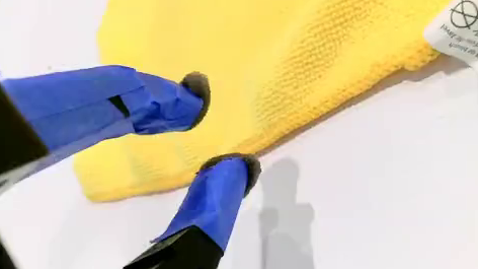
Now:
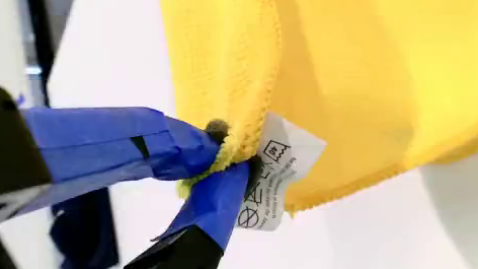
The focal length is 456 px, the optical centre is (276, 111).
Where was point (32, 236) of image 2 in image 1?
out of view
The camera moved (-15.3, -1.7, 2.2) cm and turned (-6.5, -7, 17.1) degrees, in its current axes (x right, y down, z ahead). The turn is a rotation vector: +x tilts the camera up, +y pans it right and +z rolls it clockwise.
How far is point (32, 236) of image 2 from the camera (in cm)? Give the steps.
Same point in image 1: out of view, so can't triangulate
Estimated depth ≈ 73.7 cm
